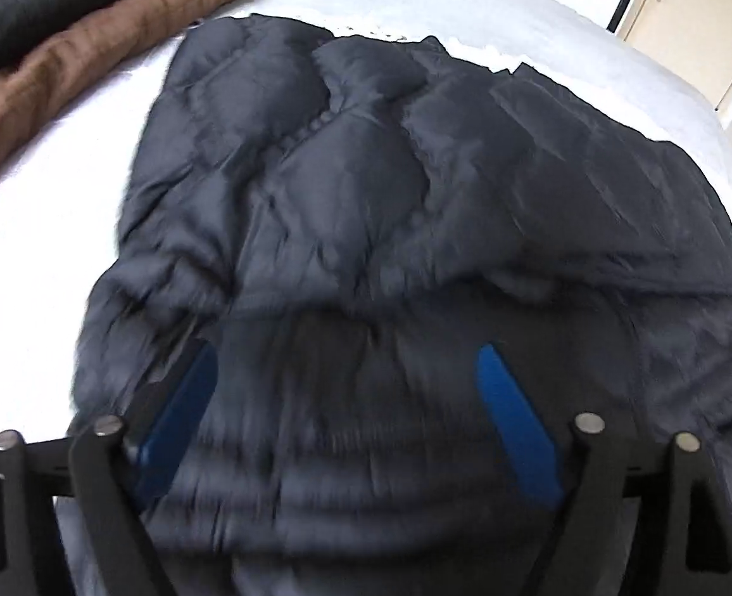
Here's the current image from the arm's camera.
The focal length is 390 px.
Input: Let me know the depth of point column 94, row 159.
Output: Roughly 20.7 centimetres.
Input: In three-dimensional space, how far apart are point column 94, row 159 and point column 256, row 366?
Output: It comes to 19.6 centimetres.
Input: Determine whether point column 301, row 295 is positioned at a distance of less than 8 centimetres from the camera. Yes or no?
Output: No.
